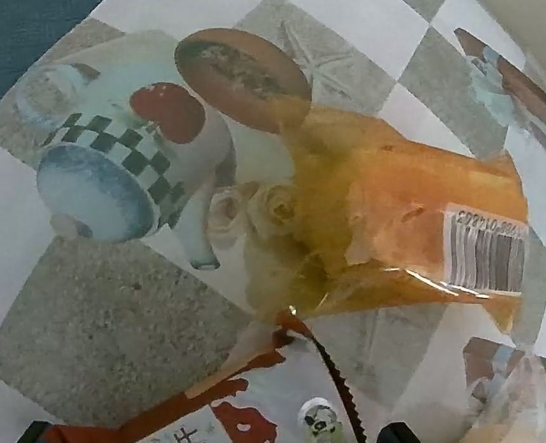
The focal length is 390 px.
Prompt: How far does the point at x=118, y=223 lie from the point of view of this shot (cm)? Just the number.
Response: 11.4

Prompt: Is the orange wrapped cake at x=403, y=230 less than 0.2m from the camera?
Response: Yep

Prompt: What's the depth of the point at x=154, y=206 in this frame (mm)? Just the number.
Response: 119

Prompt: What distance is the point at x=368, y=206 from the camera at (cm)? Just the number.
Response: 9.6

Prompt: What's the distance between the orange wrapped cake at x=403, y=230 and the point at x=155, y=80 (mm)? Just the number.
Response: 96

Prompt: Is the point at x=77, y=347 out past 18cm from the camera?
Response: Nope

